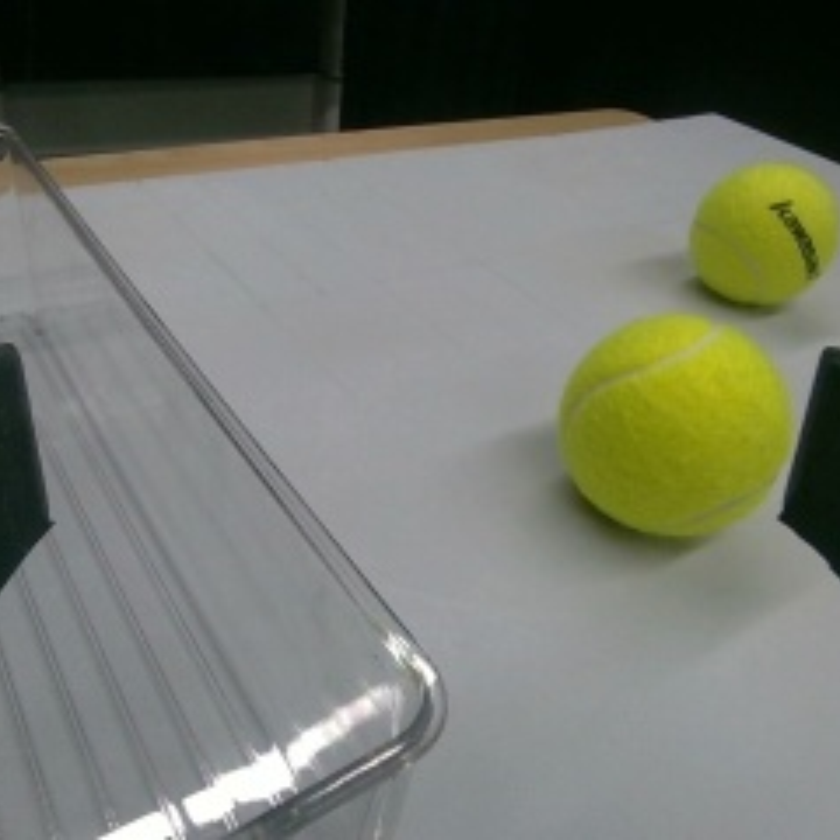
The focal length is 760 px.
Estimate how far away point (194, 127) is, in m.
1.656
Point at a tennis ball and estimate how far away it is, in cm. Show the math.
Pixel: (673, 411)
Edges: (675, 313), (675, 533)
Span in the image = 533 - 313 = 220 px
Physical span ≈ 6.3 cm
Depth = focal length · physical span / span in the image = 760 · 6.3 / 220 = 21.8 cm
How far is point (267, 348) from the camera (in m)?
0.298
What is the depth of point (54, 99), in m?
1.478
